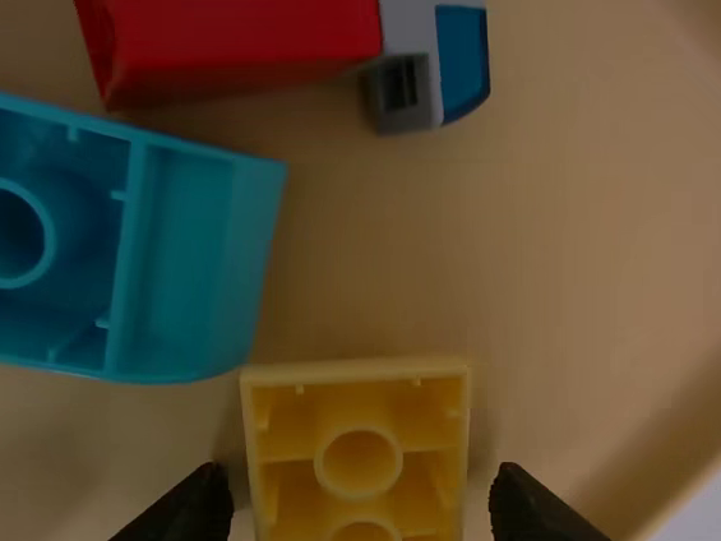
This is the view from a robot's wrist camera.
**How far am I from the yellow block, measured at the fingertips (centimetres)? Number only.**
2.0

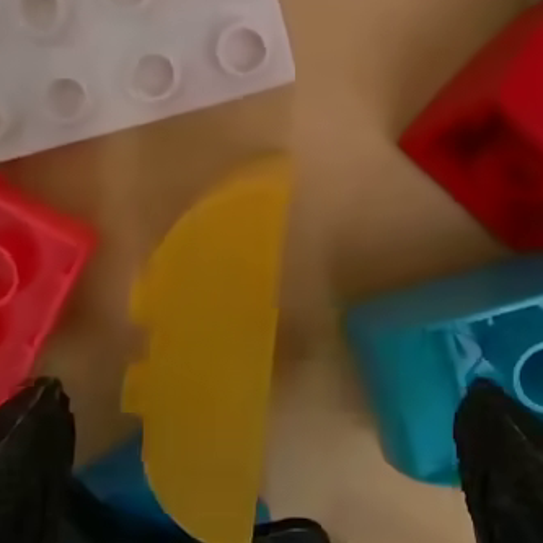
**How far am I from the yellow curved block, measured at the fingertips (centimetres)? Number only.**
1.3

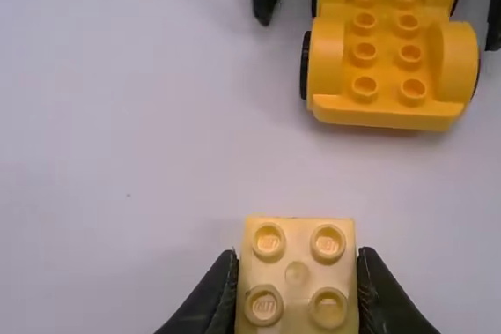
**How far am I from the brick at pixel 298,285, measured at the fingertips (centimetres)? Number only.**
0.9

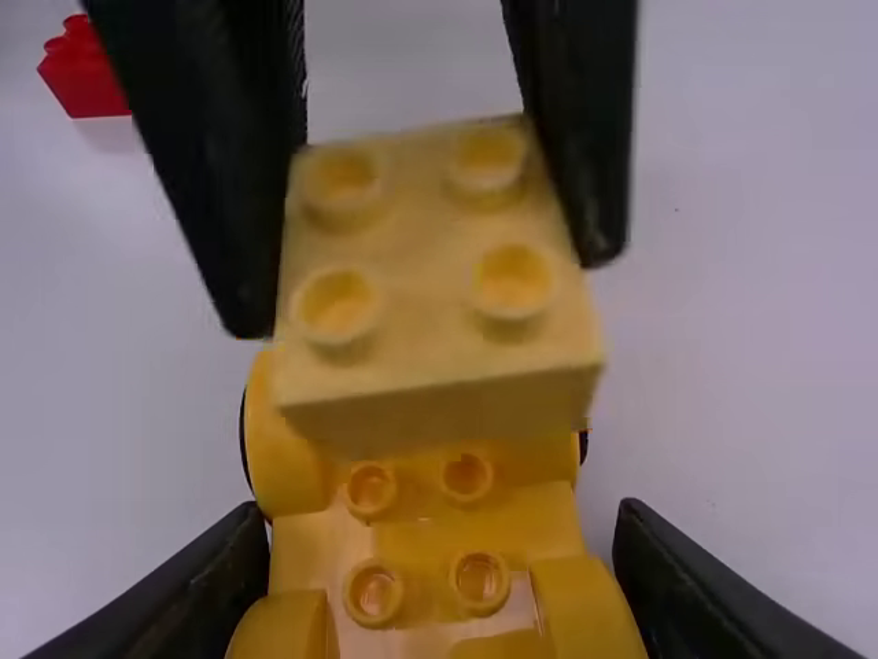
**How far am I from the pale yellow block at pixel 438,326, measured at the fingertips (centimetres)? Number only.**
5.4

